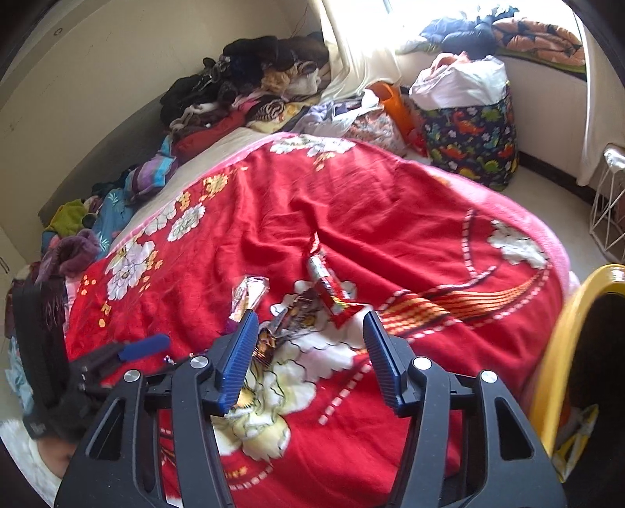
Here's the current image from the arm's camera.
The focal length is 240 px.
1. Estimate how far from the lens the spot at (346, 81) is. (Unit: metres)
Roughly 1.241m.
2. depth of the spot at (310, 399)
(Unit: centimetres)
Roughly 15.9cm.
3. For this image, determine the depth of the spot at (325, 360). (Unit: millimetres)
Estimated at 173mm.
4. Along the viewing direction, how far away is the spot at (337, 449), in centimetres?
Estimated at 12.5cm.
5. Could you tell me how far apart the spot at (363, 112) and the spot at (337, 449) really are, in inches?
Approximately 54.3in.
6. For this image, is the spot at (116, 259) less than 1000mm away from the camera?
Yep.
